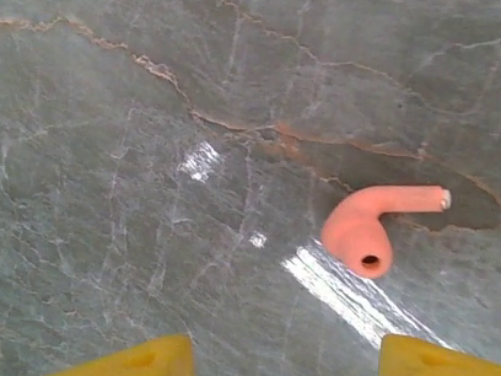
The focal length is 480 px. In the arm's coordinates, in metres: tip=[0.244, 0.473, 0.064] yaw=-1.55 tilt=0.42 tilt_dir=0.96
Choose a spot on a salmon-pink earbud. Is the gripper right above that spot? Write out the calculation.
Salmon-pink earbud: at (355, 238)
Spot straight below the gripper: (337, 275)
Offset right in the image ≈ 0.008 m
Offset up in the image ≈ 0.017 m
Image right, in the arm's axes = (cos(yaw), sin(yaw)) = (cos(-1.55), sin(-1.55)) = (0.021, -1.000)
Image up, in the arm's axes = (-sin(yaw), cos(yaw)) = (1.000, 0.021)
Move = offset right × image right + offset up × image up = 0.008 × (0.021, -1.000) + 0.017 × (1.000, 0.021) = (0.017, -0.008) m
New position = tip + move = (0.244, 0.473) + (0.017, -0.008) = (0.261, 0.465) m
Distance to move = √(0.017² + (-0.008)²) = 0.019 m
Lined up (within 0.02 m)? 0.019 < 0.02, so yes
